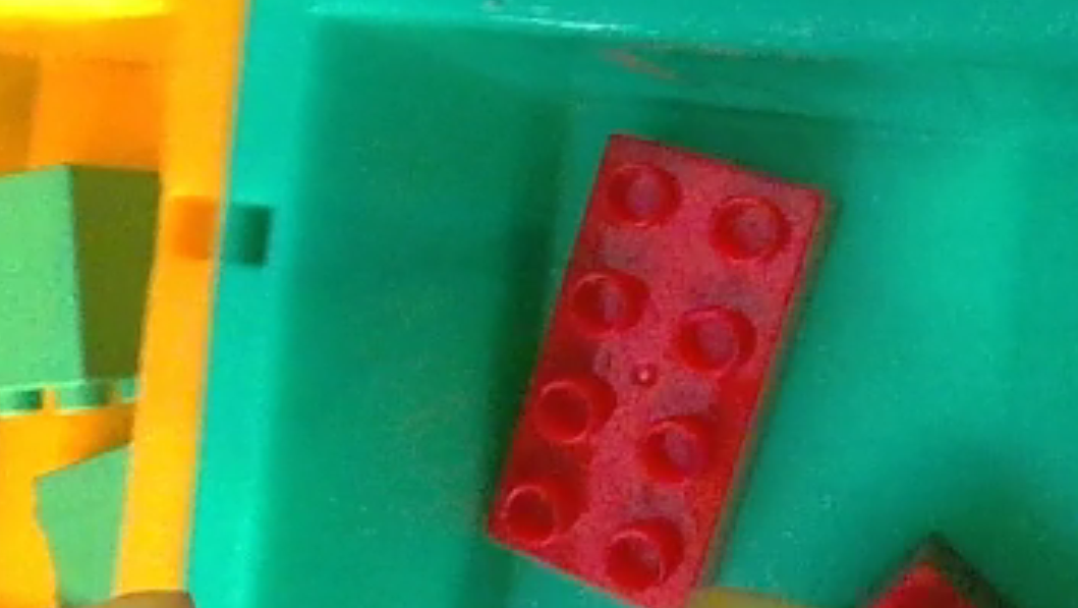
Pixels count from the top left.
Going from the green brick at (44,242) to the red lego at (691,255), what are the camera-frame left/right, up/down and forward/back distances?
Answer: 0.104m to the right, 0.000m down and 0.042m back
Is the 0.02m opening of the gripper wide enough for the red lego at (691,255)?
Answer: nope
